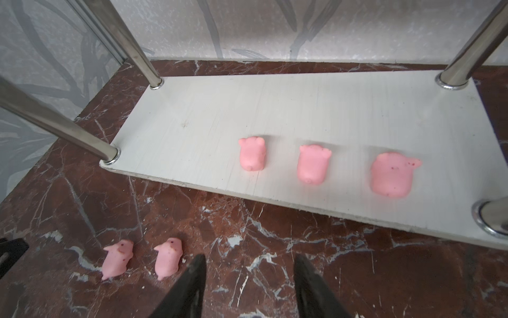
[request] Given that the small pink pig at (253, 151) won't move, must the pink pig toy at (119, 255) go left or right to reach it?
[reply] right
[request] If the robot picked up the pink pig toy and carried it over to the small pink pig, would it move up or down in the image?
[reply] up
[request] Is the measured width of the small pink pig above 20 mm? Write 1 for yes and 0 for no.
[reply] 1
